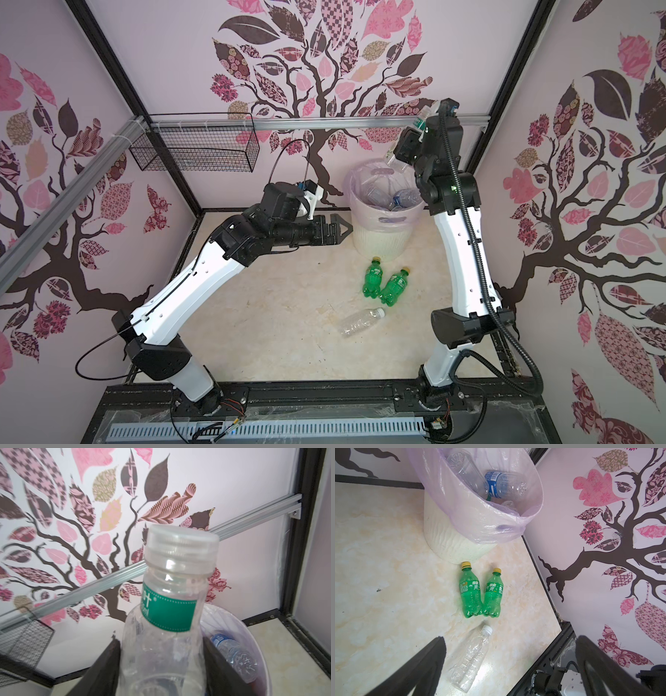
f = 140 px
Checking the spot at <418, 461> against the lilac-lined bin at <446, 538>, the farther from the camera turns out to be the lilac-lined bin at <446, 538>.
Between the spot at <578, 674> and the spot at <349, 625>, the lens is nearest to the spot at <349, 625>.
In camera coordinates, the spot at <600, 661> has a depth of 0.069 m.
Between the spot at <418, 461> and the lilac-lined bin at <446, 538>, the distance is 0.150 m.
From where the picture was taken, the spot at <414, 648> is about 0.368 m away.
